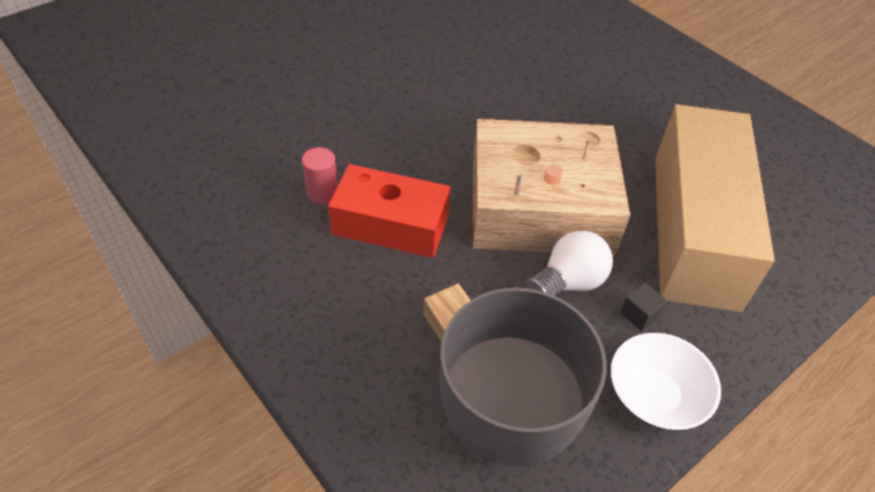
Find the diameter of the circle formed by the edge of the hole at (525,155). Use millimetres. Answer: 30 millimeters
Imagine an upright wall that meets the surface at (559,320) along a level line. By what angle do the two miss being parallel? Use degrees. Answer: 1 degree
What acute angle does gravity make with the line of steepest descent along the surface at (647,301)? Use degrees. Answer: 89 degrees
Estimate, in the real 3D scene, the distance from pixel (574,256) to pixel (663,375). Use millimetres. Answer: 130 millimeters
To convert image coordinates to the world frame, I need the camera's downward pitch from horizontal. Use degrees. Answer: 50 degrees
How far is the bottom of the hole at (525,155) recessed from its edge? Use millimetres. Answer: 11 millimeters
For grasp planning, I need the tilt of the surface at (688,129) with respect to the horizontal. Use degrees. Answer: 0 degrees
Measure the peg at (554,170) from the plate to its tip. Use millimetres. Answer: 12 millimeters
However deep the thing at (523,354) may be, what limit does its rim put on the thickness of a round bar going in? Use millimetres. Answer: 124 millimeters
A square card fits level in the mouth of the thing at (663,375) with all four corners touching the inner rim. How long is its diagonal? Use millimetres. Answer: 87 millimeters
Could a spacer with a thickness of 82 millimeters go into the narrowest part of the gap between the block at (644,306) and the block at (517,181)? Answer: No
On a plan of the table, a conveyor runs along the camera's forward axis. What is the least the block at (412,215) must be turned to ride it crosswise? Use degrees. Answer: 15 degrees
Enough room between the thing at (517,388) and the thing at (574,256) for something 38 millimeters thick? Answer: No
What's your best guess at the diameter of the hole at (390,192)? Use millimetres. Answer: 22 millimeters
